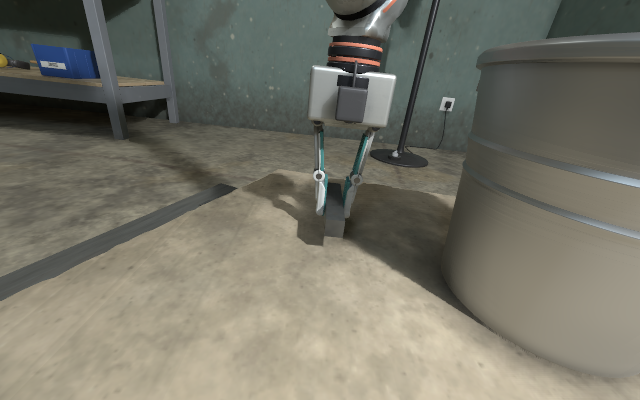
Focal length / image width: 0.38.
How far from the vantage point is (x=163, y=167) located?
983 mm

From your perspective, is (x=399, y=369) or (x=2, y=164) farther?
(x=2, y=164)

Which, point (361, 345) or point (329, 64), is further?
point (329, 64)

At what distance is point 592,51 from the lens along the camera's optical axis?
6.22 inches

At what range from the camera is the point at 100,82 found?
1.169 meters

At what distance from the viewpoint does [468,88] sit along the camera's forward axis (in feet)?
5.537

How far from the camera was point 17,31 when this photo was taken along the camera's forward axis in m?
1.561

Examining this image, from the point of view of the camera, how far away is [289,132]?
71.32 inches

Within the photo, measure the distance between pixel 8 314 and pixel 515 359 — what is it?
0.463 meters

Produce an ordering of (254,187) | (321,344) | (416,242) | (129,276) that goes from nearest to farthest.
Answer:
(321,344) → (129,276) → (416,242) → (254,187)

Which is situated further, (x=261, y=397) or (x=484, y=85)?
(x=484, y=85)

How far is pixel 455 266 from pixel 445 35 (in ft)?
5.766

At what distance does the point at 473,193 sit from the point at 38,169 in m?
1.236

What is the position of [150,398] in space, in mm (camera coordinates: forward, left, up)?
(184, 121, -141)

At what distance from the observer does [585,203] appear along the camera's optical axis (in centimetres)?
18.6

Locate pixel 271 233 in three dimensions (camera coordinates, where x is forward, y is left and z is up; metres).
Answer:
(0.390, 0.073, -0.050)

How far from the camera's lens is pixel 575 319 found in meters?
0.216

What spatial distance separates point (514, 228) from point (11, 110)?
2472mm

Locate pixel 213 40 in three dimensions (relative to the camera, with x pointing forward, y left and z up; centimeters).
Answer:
(157.8, 65.0, 97.3)

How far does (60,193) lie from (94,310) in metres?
0.719

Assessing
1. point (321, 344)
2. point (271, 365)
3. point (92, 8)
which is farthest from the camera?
point (92, 8)

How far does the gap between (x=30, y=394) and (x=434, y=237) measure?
470 millimetres

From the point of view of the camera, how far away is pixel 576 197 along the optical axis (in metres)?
0.188
